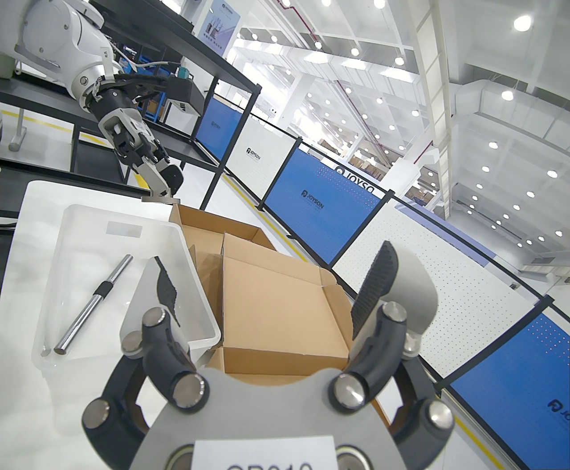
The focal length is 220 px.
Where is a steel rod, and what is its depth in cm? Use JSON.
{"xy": [91, 307], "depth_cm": 31.4}
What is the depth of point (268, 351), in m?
0.35
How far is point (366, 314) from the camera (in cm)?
8.6
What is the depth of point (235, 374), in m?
0.35
